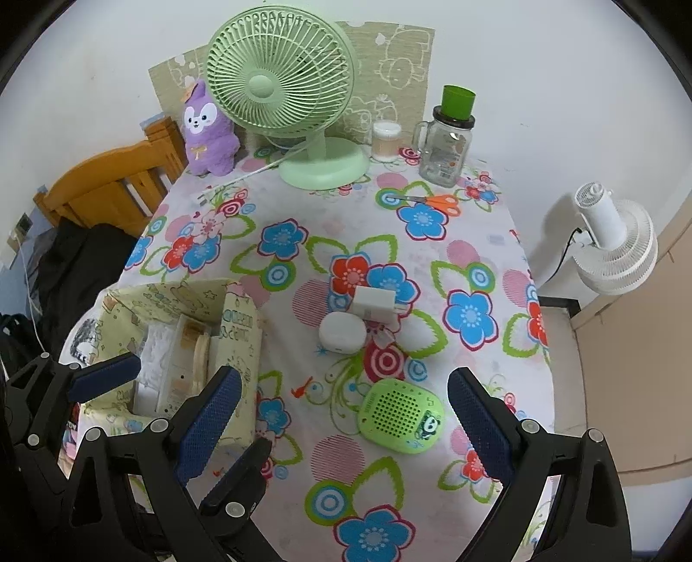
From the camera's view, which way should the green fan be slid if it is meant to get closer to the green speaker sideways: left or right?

right

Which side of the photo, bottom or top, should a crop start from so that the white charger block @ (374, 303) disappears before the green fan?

bottom

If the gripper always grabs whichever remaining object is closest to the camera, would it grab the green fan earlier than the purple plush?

yes

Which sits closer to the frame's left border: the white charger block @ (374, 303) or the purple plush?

the purple plush

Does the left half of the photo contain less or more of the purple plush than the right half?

more

